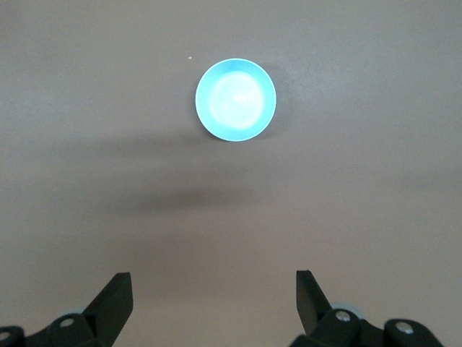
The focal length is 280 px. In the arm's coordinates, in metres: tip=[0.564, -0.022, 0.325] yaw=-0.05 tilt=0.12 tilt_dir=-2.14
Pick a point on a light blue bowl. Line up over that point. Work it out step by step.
Light blue bowl: at (234, 93)
Spot straight below the gripper: (235, 168)
Offset right in the picture ≈ 0.001 m
Offset up in the picture ≈ 0.123 m
Picture right, in the arm's axes = (cos(yaw), sin(yaw)) = (cos(-0.05), sin(-0.05)) = (0.999, -0.050)
Picture up, in the arm's axes = (-sin(yaw), cos(yaw)) = (0.050, 0.999)
Move = offset right × picture right + offset up × picture up = 0.001 × (0.999, -0.050) + 0.123 × (0.050, 0.999) = (0.007, 0.123) m
New position = tip + move = (0.564, -0.022) + (0.007, 0.123) = (0.571, 0.101) m
Distance to move = √(0.007² + 0.123²) = 0.123 m
Lined up already (within 0.02 m)? 0.123 ≥ 0.02, so no
